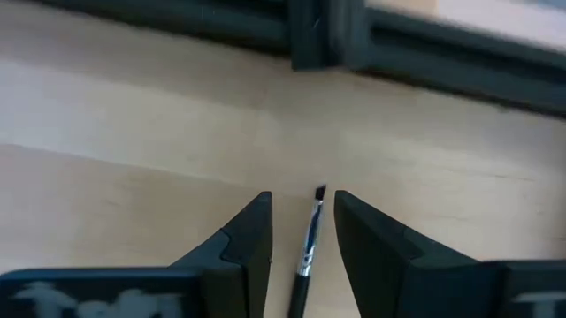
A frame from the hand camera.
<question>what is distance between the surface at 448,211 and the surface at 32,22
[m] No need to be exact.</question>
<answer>My estimate is 0.18m.</answer>
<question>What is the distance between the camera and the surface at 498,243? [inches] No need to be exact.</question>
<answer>Depth: 5in.</answer>
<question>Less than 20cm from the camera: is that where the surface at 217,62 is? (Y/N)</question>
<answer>Y</answer>
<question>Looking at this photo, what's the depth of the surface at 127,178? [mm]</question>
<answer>Approximately 111mm.</answer>
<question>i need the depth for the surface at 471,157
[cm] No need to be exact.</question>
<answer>The depth is 12cm.</answer>
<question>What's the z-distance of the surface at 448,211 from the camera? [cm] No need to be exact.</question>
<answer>12cm, roughly.</answer>
